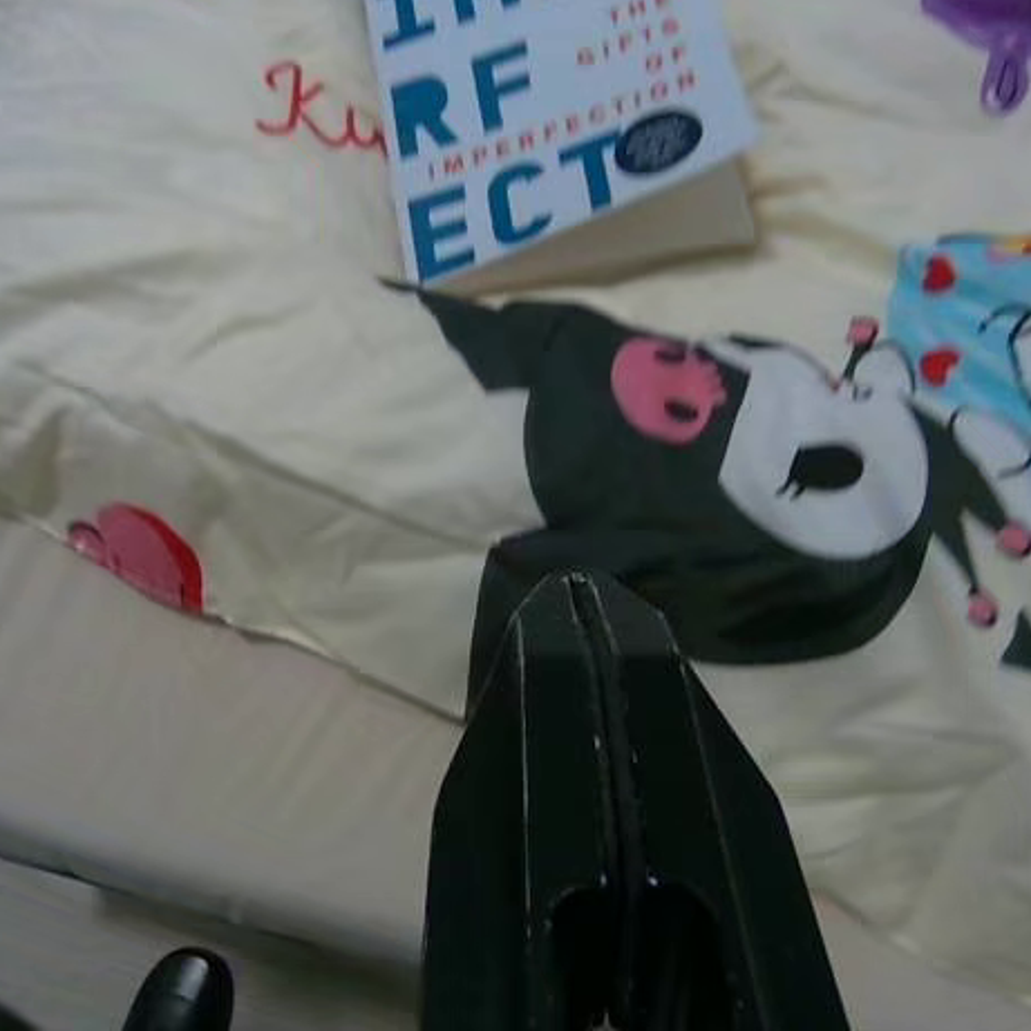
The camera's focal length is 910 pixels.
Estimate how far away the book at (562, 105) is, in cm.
36.7
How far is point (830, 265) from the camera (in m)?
0.34
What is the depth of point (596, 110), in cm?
35.2
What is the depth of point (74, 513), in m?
0.35
